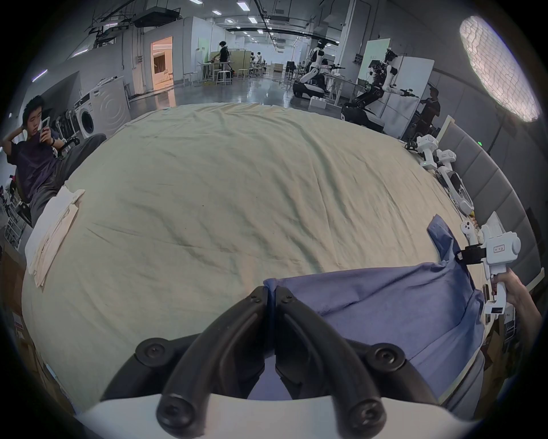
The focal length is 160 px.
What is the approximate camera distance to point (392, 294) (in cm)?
18.9

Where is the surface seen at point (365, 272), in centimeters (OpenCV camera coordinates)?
(12.7, 7.4, 19.6)

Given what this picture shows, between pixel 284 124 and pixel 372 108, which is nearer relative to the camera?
pixel 284 124

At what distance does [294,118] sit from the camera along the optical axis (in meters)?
0.573

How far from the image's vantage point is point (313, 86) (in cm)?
265.8

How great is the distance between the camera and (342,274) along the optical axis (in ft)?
0.626

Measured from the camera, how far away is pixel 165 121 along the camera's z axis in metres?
0.478

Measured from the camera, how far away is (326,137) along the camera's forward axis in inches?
19.24

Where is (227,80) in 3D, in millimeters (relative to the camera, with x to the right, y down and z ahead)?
(-1402, -4133, 3496)

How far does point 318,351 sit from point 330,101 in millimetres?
4101

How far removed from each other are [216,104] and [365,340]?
0.940 meters

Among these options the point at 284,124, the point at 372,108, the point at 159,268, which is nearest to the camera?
the point at 159,268

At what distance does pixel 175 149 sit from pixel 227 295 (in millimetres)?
380

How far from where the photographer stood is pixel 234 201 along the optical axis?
0.861 ft

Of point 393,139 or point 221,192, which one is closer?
point 221,192

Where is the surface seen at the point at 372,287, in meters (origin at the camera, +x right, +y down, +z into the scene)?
(0.138, 0.095, 0.187)

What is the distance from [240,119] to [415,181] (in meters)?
0.685

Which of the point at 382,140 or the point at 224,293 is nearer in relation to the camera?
the point at 224,293

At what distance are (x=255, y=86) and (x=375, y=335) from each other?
5091 mm

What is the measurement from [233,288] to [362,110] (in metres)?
2.708

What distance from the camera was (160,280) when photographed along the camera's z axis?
168mm

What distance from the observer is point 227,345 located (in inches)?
2.09

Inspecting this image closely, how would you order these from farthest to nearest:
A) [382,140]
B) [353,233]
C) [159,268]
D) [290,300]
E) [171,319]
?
[382,140] → [353,233] → [159,268] → [171,319] → [290,300]
